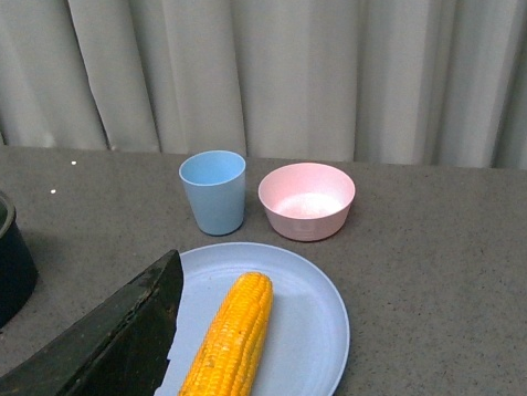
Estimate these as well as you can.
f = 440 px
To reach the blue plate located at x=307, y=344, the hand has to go left.
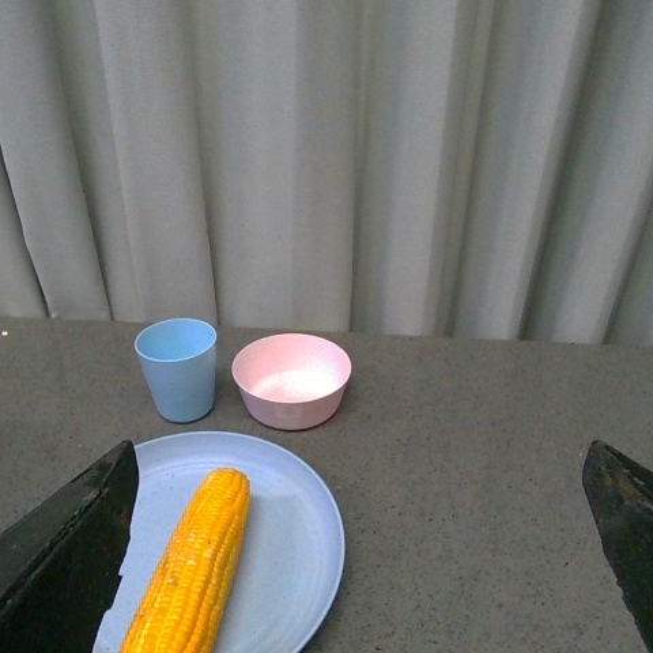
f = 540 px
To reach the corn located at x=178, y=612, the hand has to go left.
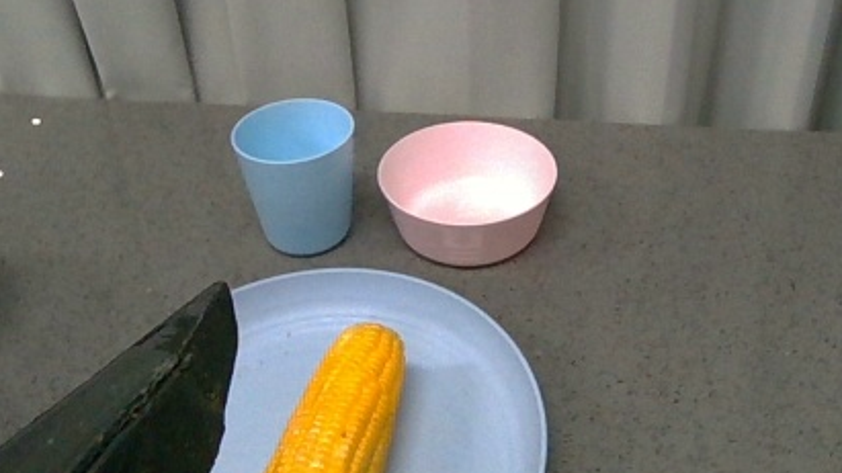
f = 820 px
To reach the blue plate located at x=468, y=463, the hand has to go left.
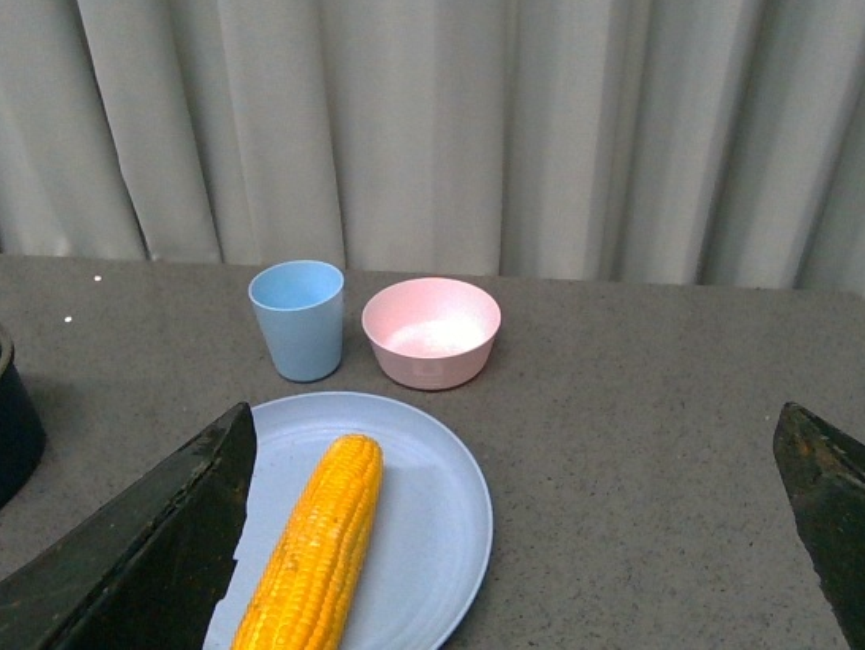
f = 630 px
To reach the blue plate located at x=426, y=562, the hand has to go left.
